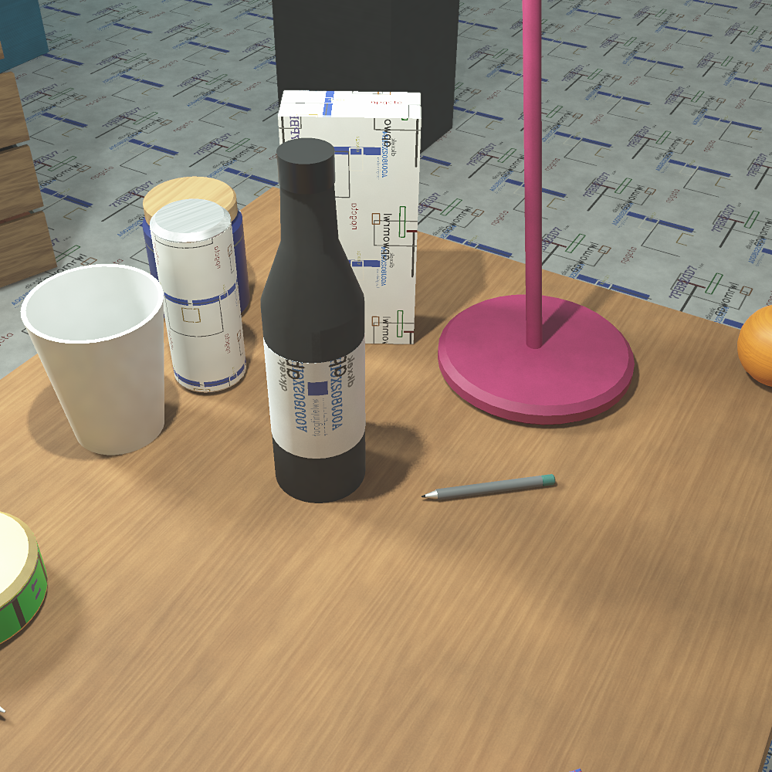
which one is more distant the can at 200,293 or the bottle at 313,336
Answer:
In terms of distance to the camera, between the can at 200,293 and the bottle at 313,336 the larger belongs to the can.
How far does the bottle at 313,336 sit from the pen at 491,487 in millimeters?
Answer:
The bottle at 313,336 lies at a distance from the pen at 491,487 of about 169 millimetres.
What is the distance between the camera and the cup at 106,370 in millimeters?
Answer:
In this image, the depth of the cup at 106,370 is roughly 603 millimetres.
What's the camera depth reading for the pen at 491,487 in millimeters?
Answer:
The pen at 491,487 appears at a camera distance of 632 millimetres.
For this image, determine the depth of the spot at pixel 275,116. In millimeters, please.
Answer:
The spot at pixel 275,116 sits 2743 millimetres from the camera.
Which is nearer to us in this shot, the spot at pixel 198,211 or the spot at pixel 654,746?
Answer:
For the spot at pixel 198,211 versus the spot at pixel 654,746, closer to the camera is the spot at pixel 654,746.
